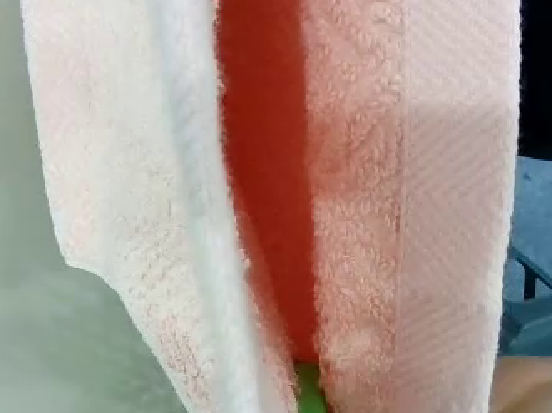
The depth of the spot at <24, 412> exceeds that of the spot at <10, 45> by 6.9 cm.
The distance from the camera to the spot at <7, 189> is 44.3 cm.
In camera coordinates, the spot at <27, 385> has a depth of 48.3 cm.
